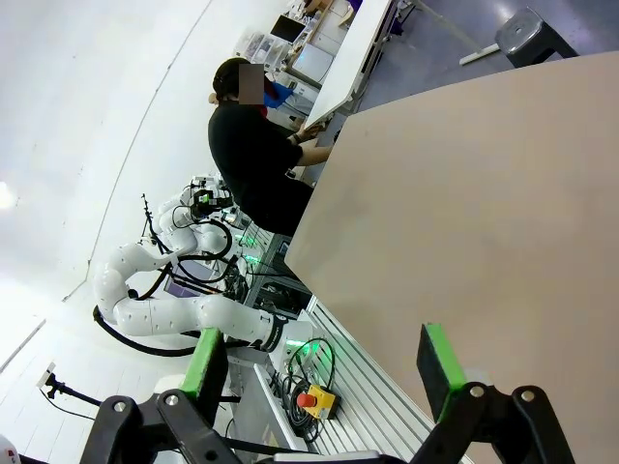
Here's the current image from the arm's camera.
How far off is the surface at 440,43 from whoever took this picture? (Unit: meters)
Approximately 2.630 m.

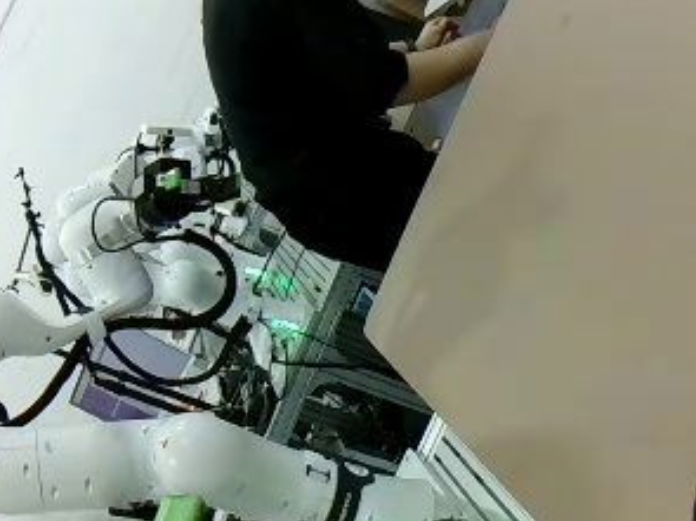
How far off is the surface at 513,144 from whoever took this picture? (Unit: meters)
Approximately 1.030 m.

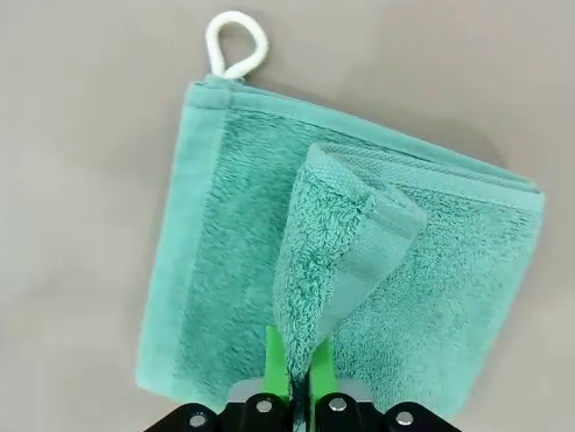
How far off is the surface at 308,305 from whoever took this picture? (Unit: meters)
Approximately 0.128 m.

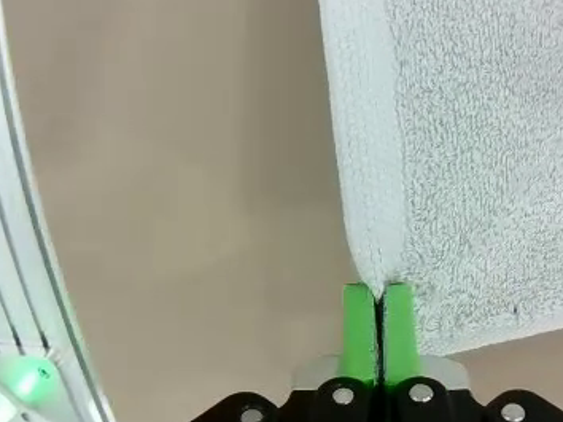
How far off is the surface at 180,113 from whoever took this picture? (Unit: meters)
Approximately 0.196 m.

